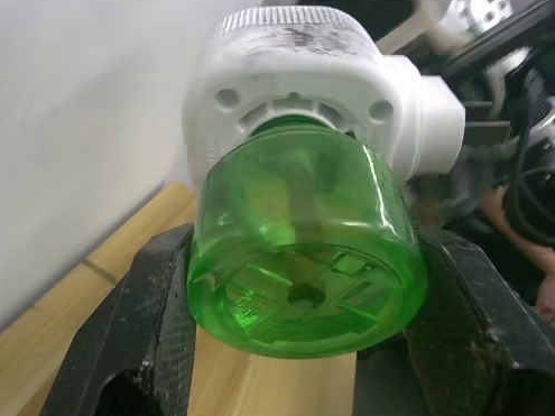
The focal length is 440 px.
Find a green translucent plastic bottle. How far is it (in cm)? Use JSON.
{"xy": [307, 262], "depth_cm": 7.4}
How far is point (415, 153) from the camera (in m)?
0.120
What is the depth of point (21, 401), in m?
0.303
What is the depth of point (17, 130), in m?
0.290
